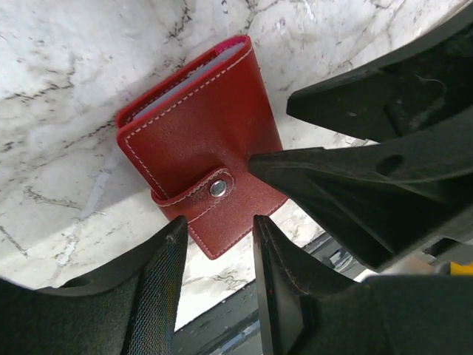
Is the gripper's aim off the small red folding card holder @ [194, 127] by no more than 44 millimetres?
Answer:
Yes.
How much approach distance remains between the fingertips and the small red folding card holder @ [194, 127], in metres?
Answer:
0.029 metres.
